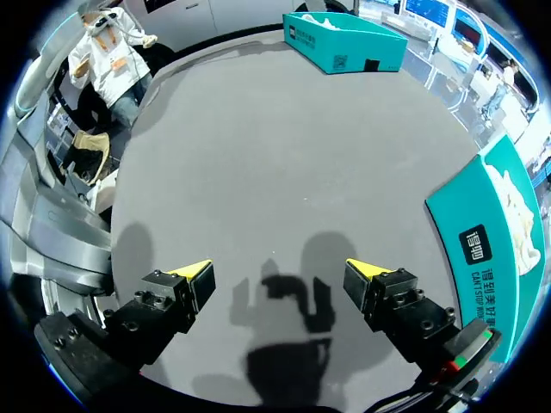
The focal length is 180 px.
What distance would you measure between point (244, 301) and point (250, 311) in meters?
0.01

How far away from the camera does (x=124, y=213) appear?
0.963 ft

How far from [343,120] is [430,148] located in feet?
0.68

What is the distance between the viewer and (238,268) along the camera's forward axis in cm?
23.5

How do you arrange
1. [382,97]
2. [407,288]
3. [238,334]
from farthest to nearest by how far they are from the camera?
[382,97] > [238,334] > [407,288]

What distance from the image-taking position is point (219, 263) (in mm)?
240

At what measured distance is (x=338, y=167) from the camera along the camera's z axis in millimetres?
280

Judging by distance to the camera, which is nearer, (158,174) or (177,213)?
(177,213)

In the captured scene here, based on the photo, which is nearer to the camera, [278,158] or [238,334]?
[238,334]

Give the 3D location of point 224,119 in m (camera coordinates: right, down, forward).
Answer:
(-0.115, -0.173, 0.358)

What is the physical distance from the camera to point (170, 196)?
295mm

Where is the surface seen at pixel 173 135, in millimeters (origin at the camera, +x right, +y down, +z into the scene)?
(-245, -149, 362)

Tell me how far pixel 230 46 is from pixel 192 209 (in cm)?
78.1

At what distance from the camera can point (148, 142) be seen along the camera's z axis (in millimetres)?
371

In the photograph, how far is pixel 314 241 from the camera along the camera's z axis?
23.9cm

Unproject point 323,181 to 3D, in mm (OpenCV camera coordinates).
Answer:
(71, -26, 273)

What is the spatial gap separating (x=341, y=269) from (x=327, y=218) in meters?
0.07

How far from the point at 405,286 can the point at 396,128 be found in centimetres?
36.0

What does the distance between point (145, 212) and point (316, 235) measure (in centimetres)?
31.3

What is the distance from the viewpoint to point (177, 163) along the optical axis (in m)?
0.32

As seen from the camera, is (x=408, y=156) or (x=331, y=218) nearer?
(x=331, y=218)

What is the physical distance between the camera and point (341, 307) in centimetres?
19.8

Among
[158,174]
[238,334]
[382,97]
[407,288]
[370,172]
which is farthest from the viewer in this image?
[382,97]
